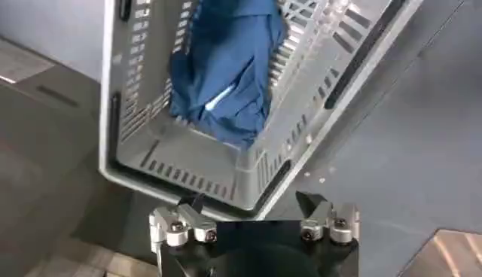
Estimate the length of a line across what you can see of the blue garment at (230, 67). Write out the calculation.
Physical size ≈ 17.5 cm
Edge pixels: (173, 55), (267, 76)
Size in the image = sqrt((267 - 173)^2 + (76 - 55)^2) = 96 px
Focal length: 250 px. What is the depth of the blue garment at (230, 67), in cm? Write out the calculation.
Distance from the camera = focal length * physical size / size in the image = 250 * 17.5 / 96 = 45.6 cm
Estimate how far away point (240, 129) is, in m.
0.519
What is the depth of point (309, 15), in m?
0.419
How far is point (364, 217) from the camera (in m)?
0.689
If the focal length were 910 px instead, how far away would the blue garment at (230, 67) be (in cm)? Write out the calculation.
Distance from the camera = focal length * physical size / size in the image = 910 * 17.5 / 96 = 165.9 cm
